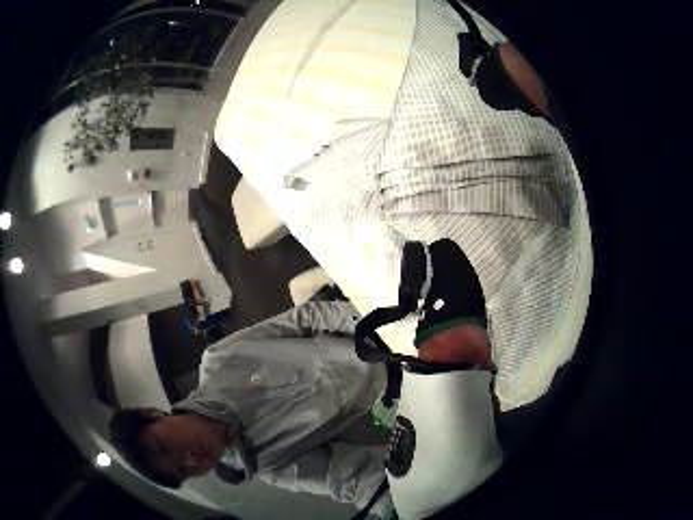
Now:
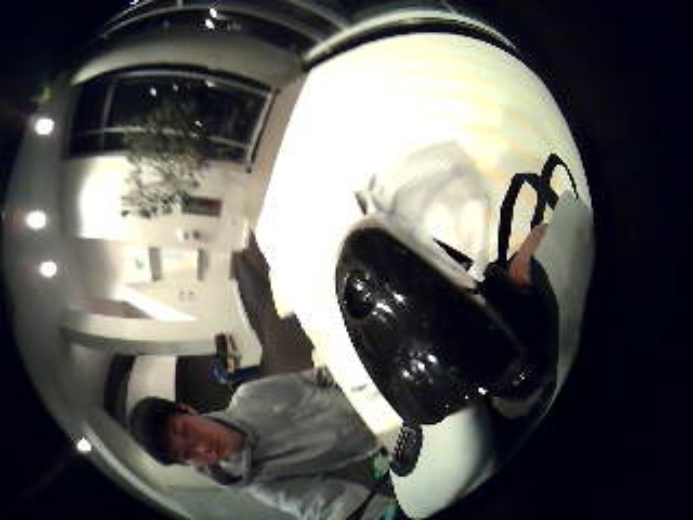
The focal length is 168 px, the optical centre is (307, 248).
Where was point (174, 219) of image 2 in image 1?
[122, 159]
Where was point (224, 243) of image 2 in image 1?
[178, 179]
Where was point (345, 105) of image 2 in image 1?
out of view
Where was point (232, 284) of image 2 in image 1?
[192, 226]
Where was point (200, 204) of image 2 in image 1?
[150, 137]
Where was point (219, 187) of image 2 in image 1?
[172, 115]
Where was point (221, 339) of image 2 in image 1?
[187, 285]
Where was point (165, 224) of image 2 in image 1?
[113, 167]
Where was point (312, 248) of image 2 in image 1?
[309, 100]
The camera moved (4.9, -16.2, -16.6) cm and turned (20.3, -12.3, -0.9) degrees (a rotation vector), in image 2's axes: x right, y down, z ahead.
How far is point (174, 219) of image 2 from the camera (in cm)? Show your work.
Same point in image 1: (122, 159)
Lens distortion: too large to triangulate
Estimated depth ≈ 238.9 cm
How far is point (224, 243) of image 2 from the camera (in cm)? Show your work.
Same point in image 1: (178, 179)
Lens distortion: too large to triangulate
Estimated depth ≈ 315.4 cm
